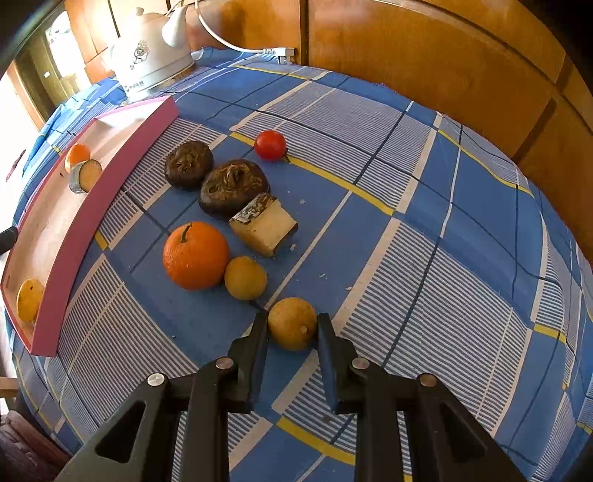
how wide would u say the small tan round fruit at (291, 318) is
A. 12 mm
B. 24 mm
=> B.
For the cherry tomato and the small tan round fruit at (291, 318), which is farther from the camera?
A. the small tan round fruit
B. the cherry tomato
=> B.
i need the depth for the cut pale chunk at (262, 225)
A. 120 mm
B. 173 mm
C. 83 mm
=> A.
